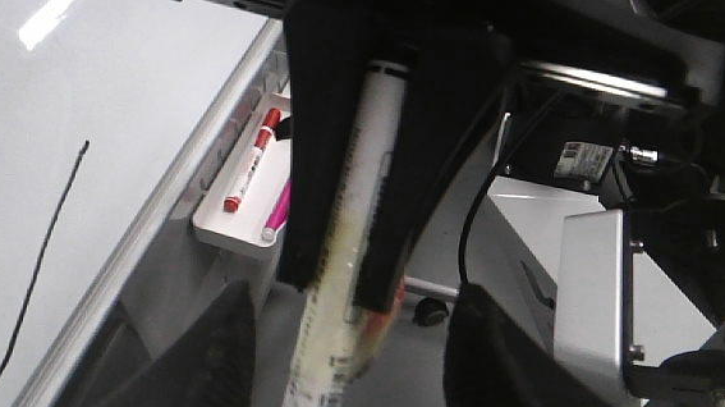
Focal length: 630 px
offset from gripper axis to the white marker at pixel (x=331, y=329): left by 0.4 cm and down by 2.3 cm
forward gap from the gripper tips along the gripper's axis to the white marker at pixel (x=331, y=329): 3.1 cm
